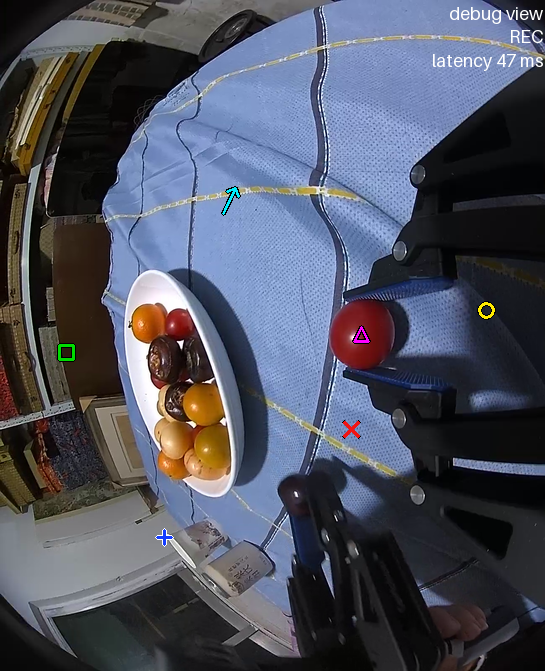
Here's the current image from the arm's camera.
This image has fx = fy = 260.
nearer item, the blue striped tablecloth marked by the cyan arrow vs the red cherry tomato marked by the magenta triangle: red cherry tomato
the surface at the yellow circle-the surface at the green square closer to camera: surface at the yellow circle
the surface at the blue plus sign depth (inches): 38.7
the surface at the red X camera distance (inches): 6.0
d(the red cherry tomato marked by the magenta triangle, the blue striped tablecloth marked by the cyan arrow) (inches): 6.2
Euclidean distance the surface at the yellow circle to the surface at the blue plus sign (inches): 64.7
